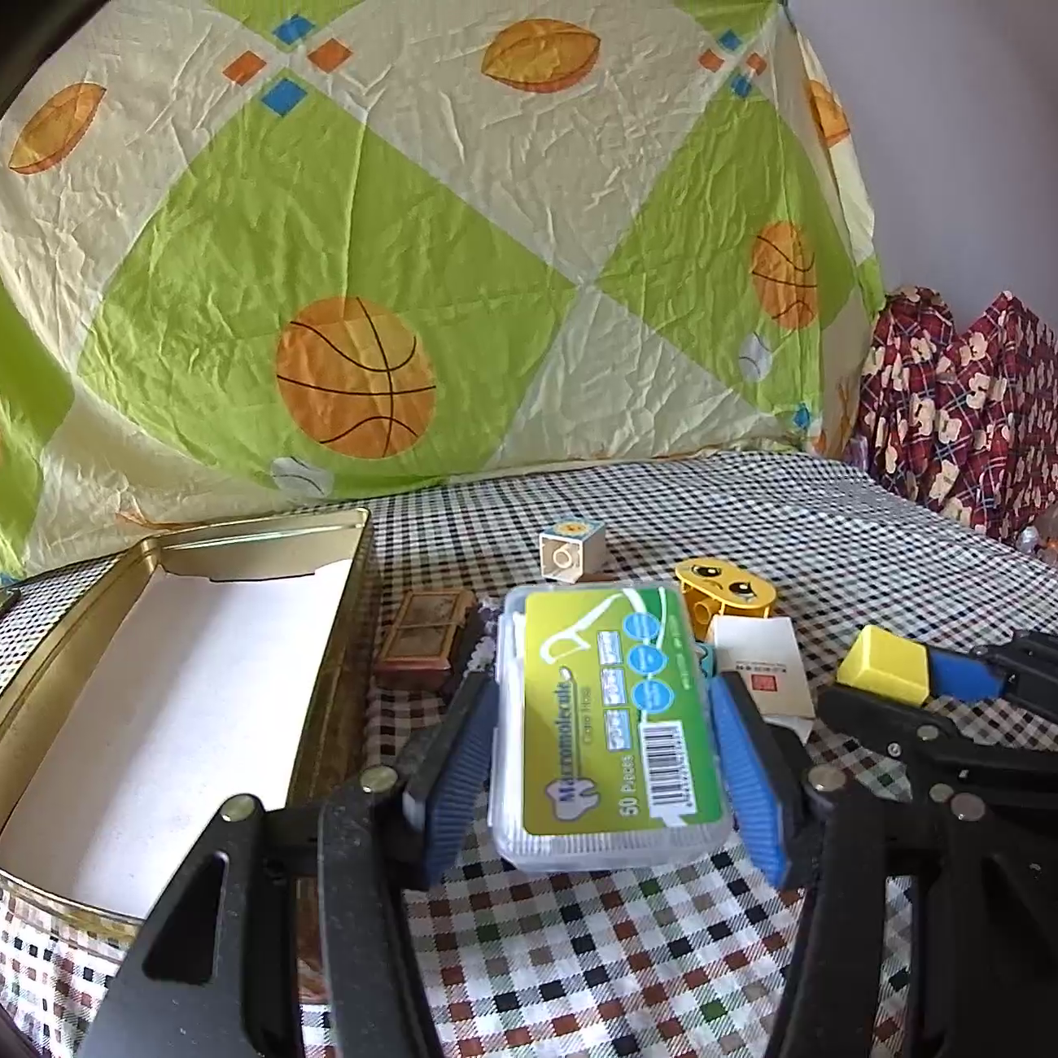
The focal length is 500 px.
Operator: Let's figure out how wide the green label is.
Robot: Around 42 millimetres.
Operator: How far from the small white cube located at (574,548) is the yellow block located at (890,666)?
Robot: Around 216 millimetres.
